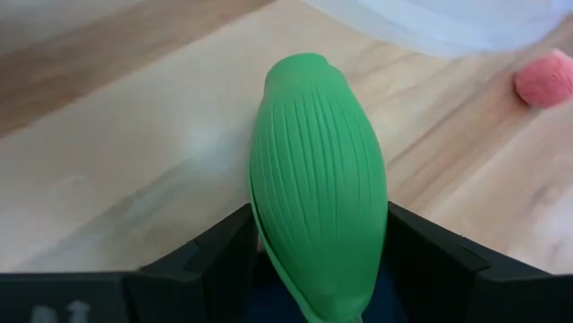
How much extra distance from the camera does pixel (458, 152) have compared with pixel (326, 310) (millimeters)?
73 mm
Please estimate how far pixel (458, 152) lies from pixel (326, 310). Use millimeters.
119 mm
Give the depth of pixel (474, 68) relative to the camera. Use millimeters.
167 mm
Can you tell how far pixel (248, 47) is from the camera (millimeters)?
136 mm
